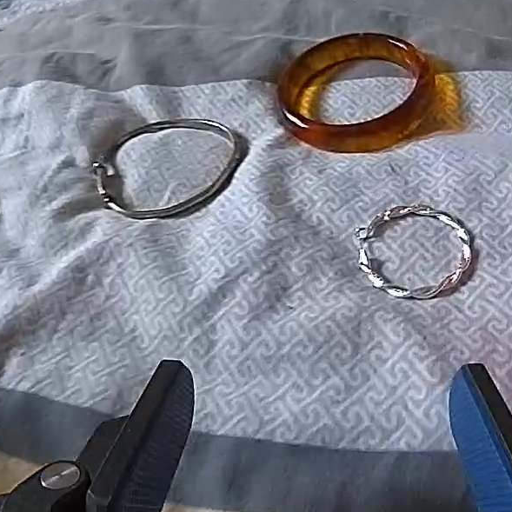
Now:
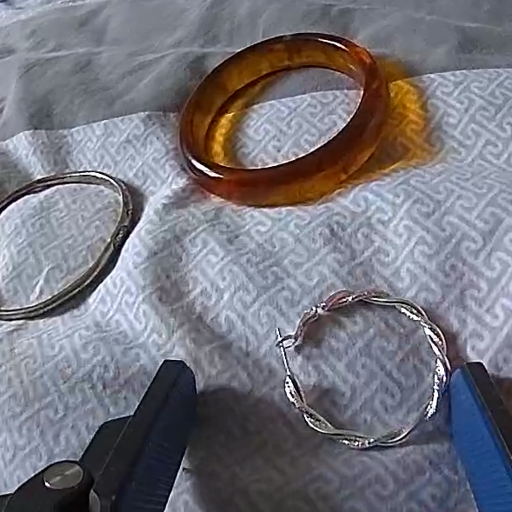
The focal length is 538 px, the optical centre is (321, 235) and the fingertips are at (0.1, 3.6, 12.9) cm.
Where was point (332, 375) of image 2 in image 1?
[388, 251]
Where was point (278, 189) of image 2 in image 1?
[352, 140]
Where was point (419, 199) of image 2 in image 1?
[452, 151]
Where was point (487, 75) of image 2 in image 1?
[505, 75]
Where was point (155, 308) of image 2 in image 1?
[266, 204]
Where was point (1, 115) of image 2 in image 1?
[114, 70]
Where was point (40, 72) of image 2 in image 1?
[149, 40]
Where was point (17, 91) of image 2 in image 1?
[130, 53]
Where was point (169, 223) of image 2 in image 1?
[273, 157]
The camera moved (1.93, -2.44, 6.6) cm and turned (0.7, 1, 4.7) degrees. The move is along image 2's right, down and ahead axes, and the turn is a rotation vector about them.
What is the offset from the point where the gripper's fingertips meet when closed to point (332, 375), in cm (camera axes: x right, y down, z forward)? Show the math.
In image 1: (388, 251)
Lens distortion: small
With the camera's turn undone = (388, 251) rotated by (-0.7, -1, -4.7) degrees = (380, 252)
Shift in y = 252 − 375 = -123 px
Pixels from centre = 252 − 235 = 17 px
Depth = (focal length × move down − pixels from centre × move ahead) / shift = (538 × (-2.44) − 17 × 6.6) / (-123) = (-1312.72 − 112.2) / (-123) = -1424.92 / (-123) = 11.6 cm
Right of the camera = (x − centre x) × depth / focal length = (332 − 321) × 11.6 / 538 = 0.2 cm
Down from the camera = (y − centre y) × depth / focal length = (375 − 235) × 11.6 / 538 = 3.0 cm
Offset = (right, down, depth) − fingertips = (0.2, 3.0, 11.6) − (0.1, 3.6, 12.9) = (0.1, -0.6, -1.3) cm
Between the fingers? yes
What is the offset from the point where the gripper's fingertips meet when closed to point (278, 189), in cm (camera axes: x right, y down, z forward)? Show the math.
In image 1: (352, 140)
Lens distortion: small
With the camera's turn undone = (352, 140) rotated by (-0.7, -1, -4.7) degrees = (335, 145)
Shift in x = 335 − 278 = 57 px
Pixels from centre = 335 − 321 = 14 px
Depth = (focal length × move right − pixels from centre × move ahead) / shift = (538 × 1.93 − 14 × 6.6) / 57 = (1038.34 − 92.4) / 57 = 945.94 / 57 = 16.6 cm
Right of the camera = (x − centre x) × depth / focal length = (278 − 321) × 16.6 / 538 = -1.3 cm
Down from the camera = (y − centre y) × depth / focal length = (189 − 235) × 16.6 / 538 = -1.4 cm
Offset = (right, down, depth) − fingertips = (-1.3, -1.4, 16.6) − (0.1, 3.6, 12.9) = (-1.4, -5.0, 3.7) cm
Between the fingers? no
